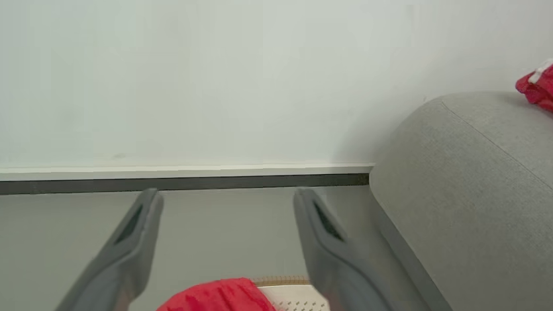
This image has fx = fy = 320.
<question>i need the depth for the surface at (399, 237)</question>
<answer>approximately 0.657 m</answer>
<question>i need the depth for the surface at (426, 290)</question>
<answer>approximately 0.604 m</answer>
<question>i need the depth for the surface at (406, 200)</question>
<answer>approximately 0.632 m</answer>
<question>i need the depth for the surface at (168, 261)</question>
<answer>approximately 0.599 m</answer>
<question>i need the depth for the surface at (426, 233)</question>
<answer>approximately 0.587 m</answer>
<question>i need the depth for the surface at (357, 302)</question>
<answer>approximately 0.071 m</answer>
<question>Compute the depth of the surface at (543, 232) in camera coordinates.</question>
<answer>approximately 0.433 m</answer>
